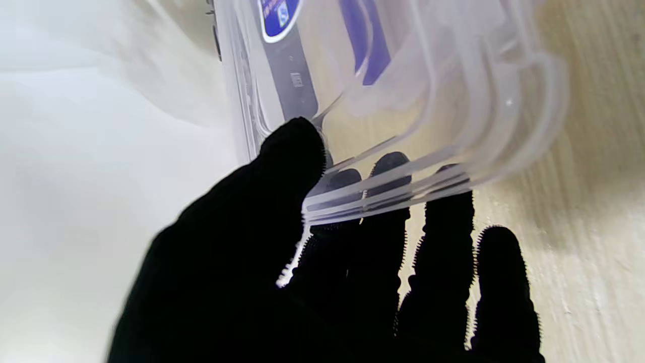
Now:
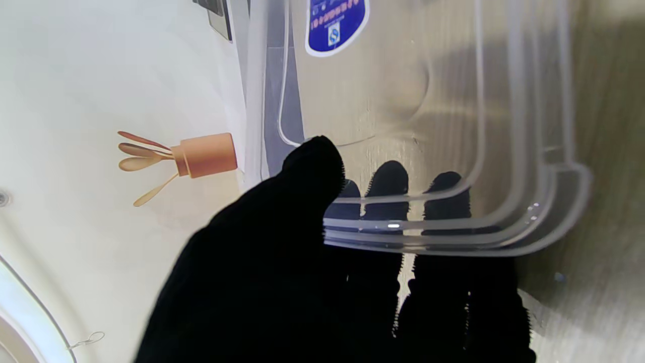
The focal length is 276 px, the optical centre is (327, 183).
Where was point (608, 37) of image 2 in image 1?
out of view
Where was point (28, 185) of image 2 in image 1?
out of view
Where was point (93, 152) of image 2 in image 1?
out of view
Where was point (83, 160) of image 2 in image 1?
out of view
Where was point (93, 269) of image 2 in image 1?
out of view
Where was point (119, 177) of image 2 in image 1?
out of view
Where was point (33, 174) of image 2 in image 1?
out of view
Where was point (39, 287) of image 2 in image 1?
out of view
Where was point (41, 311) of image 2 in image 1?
out of view
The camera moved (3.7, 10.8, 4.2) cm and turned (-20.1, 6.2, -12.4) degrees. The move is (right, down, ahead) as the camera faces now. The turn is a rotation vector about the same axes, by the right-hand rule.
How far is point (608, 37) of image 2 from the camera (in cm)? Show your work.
Match in image 1: out of view, so can't triangulate
Depth ≈ 7.0 cm
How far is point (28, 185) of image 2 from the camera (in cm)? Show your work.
Match in image 1: out of view, so can't triangulate
Depth ≈ 36.7 cm
